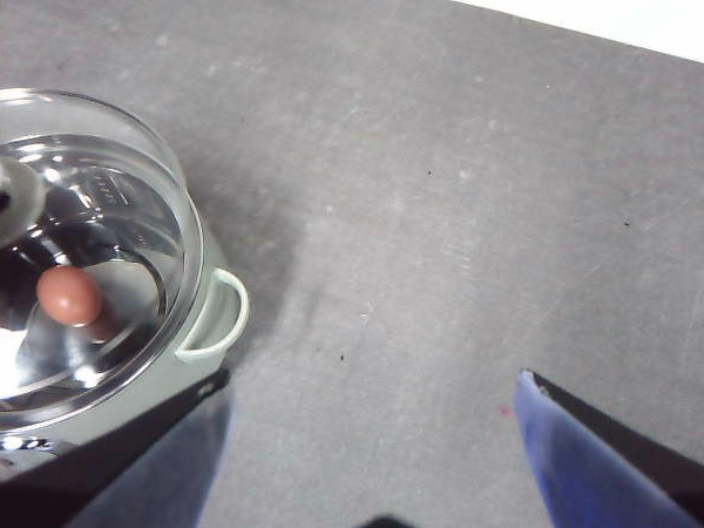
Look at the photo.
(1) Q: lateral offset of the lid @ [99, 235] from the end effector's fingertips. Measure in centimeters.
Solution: 25.4 centimeters left, approximately.
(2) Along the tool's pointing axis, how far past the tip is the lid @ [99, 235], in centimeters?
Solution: Something like 35.3 centimeters.
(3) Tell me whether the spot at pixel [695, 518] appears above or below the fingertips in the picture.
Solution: The spot at pixel [695, 518] appears below the fingertips in the picture.
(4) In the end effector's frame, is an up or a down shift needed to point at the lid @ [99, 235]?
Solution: In the gripper frame, pointing straight at the lid @ [99, 235] requires the gripper to move down.
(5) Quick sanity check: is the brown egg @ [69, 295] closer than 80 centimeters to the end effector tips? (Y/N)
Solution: Y
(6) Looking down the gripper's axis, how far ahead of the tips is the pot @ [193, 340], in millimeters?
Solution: Approx. 223 millimeters.
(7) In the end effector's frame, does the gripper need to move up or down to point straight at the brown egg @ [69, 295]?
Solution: It's down.
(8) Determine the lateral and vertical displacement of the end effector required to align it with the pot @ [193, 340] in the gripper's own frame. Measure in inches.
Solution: Move the gripper 5.2 inches left and 4.2 inches down.
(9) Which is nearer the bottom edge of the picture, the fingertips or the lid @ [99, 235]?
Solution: The fingertips are closer to the bottom edge than the lid @ [99, 235].
